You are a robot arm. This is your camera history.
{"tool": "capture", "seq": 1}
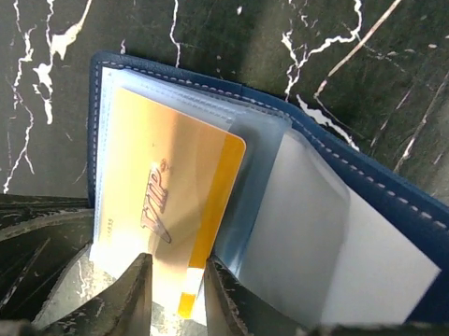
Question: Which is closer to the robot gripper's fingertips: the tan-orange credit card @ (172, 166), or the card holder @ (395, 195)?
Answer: tan-orange credit card

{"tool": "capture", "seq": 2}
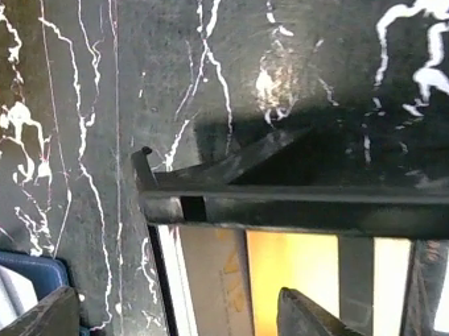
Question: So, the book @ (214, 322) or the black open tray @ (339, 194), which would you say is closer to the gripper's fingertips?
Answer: book

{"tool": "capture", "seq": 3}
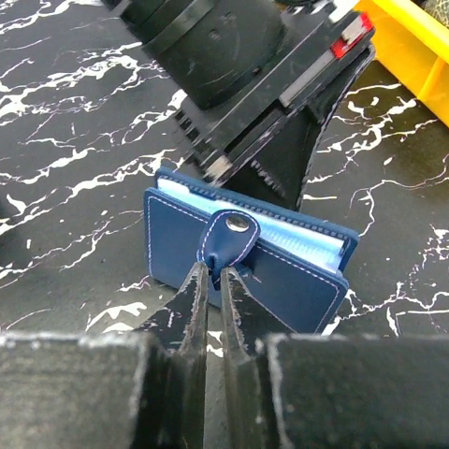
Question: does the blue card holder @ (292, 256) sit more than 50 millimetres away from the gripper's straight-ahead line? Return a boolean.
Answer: False

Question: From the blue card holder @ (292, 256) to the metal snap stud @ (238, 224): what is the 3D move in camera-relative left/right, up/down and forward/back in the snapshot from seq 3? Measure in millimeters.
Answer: left by 22; up by 13; back by 5

